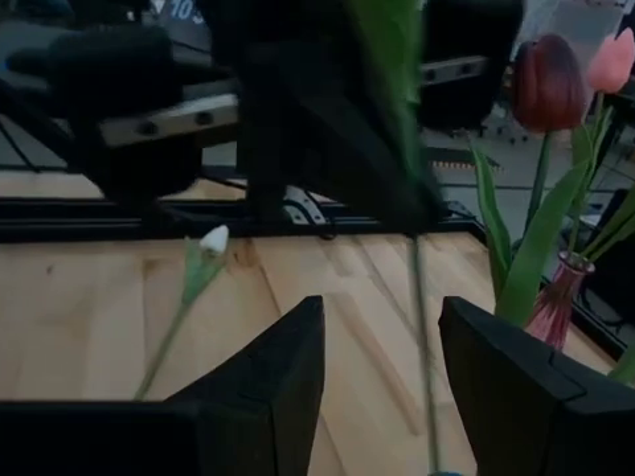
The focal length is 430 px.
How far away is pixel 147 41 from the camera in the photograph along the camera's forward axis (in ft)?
0.503

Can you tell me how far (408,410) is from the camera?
38.4 cm

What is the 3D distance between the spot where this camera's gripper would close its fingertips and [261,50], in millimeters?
100

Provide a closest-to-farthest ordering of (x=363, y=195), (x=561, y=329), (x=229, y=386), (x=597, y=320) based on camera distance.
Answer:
(x=229, y=386) < (x=363, y=195) < (x=561, y=329) < (x=597, y=320)

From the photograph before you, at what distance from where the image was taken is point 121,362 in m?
0.377

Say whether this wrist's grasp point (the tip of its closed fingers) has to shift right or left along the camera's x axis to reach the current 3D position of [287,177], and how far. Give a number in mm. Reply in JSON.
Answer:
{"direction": "left", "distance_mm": 29}

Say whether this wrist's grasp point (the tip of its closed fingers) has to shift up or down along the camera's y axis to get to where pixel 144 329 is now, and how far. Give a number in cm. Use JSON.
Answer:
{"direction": "down", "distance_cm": 6.8}

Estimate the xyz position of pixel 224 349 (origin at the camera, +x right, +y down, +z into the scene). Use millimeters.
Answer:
(-87, 105, 409)

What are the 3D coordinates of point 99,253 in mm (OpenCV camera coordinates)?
(-244, 17, 498)

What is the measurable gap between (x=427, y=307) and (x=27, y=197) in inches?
19.77

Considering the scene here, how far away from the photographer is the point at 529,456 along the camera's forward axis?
62 mm

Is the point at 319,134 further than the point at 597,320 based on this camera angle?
No

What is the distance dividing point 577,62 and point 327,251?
426 millimetres

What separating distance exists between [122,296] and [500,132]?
16.122ft

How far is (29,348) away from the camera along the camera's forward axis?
373mm

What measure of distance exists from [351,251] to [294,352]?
0.527 metres

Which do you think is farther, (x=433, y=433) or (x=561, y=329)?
(x=561, y=329)

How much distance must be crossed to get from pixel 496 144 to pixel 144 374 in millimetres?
4560

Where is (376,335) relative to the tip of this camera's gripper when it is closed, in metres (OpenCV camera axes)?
(0.047, 0.087, 0.355)

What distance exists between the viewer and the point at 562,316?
403mm

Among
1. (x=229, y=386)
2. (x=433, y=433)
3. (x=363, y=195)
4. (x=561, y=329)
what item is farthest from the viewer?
(x=561, y=329)

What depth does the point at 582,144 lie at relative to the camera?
0.355 meters

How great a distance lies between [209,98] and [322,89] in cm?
5.0

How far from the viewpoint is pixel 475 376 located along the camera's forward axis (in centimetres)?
8.2

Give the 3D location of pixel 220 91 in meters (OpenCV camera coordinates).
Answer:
(-0.038, -0.057, 0.170)

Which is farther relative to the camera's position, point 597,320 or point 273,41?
point 597,320

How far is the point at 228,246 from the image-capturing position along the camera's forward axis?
21.90 inches
